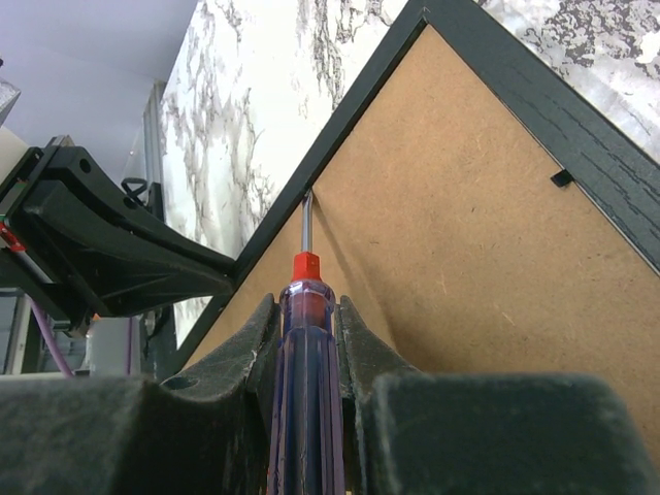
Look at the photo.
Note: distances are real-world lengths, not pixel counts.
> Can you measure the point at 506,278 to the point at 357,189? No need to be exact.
85mm
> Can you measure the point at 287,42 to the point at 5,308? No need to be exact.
2232mm
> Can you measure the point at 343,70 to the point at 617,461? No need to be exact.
230mm
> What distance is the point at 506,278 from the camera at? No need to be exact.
126mm
